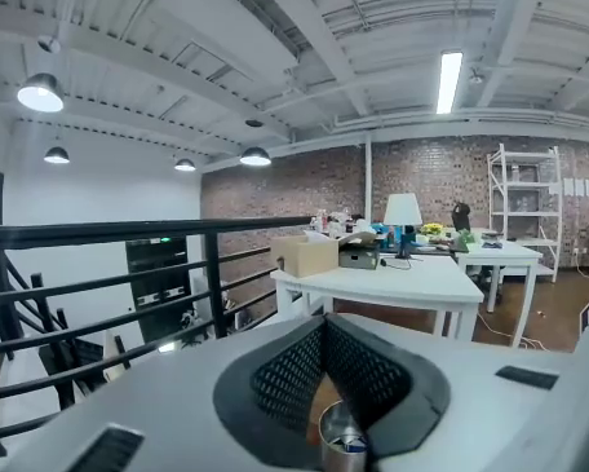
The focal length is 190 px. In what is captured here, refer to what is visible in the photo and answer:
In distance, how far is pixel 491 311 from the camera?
127.2 centimetres

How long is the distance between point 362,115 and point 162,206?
5.447 metres

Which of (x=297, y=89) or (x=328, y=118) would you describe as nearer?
(x=297, y=89)

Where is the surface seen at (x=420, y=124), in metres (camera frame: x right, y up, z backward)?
(2.186, 1.961, -2.662)

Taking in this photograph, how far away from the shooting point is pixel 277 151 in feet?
14.123

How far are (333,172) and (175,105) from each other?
3277 millimetres

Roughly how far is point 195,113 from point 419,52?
152.81 inches

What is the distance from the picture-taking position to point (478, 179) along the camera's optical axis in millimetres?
2287

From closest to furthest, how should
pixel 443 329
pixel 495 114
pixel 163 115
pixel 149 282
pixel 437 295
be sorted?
pixel 437 295 → pixel 443 329 → pixel 495 114 → pixel 163 115 → pixel 149 282

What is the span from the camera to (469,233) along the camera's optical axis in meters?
1.252

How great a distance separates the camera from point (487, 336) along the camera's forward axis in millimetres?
1023

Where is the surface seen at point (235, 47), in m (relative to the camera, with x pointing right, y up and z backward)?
(-0.648, 1.786, -1.389)

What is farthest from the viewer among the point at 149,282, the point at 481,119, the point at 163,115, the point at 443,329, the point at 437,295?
the point at 149,282

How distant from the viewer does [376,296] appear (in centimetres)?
61.7

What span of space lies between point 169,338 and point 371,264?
1.043 meters

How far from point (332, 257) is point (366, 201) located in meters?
2.774

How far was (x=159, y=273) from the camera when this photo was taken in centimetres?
84.9

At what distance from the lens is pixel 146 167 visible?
448.4cm

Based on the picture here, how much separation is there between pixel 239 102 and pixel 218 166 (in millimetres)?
2990

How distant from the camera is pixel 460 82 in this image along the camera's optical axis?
161.8 cm

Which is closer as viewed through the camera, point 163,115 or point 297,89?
point 297,89

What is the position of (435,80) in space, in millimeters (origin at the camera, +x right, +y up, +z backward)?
(1991, 2252, -1847)

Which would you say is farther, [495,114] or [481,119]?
[481,119]
